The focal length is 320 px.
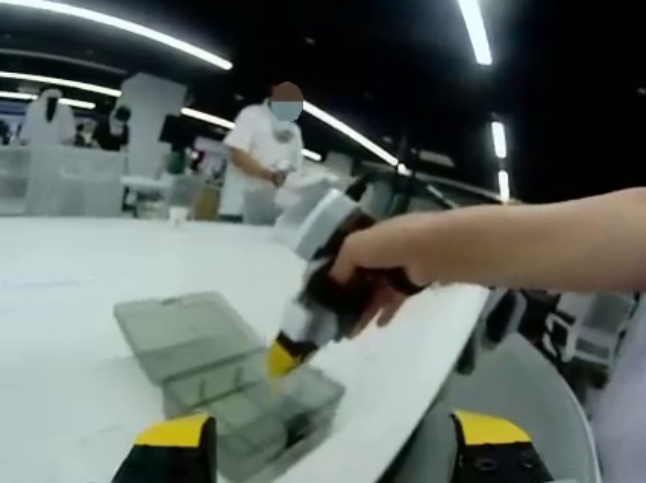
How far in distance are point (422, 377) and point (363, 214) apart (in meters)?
0.349

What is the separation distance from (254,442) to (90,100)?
5995 mm

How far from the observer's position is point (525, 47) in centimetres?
216.3

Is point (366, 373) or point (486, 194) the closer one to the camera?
point (366, 373)

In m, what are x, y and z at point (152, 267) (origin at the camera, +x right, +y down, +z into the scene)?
(-0.393, 0.050, 0.671)

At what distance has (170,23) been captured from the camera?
2.988 metres

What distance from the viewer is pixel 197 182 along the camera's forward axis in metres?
3.174

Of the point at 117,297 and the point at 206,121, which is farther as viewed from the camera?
the point at 206,121

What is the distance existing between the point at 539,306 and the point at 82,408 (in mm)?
3115

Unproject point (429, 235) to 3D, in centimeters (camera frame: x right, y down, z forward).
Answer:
(7.7, -0.6, 22.7)

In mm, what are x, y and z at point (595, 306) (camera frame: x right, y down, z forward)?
(1905, 383, 1626)

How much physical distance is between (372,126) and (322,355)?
5.336 meters

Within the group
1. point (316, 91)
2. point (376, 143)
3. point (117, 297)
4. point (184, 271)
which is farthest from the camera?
point (376, 143)

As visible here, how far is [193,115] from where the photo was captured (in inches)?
201.32

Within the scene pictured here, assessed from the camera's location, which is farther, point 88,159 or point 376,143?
point 376,143

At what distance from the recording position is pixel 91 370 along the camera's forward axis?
27.8cm

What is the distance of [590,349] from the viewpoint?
1.518m

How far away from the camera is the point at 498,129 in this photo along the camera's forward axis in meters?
3.869

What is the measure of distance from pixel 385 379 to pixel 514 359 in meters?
0.213

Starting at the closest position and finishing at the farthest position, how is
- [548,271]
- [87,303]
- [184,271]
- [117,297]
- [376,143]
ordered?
[548,271]
[87,303]
[117,297]
[184,271]
[376,143]

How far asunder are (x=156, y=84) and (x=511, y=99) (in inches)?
210.80

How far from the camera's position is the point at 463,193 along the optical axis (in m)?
5.162

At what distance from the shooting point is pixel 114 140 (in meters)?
3.694
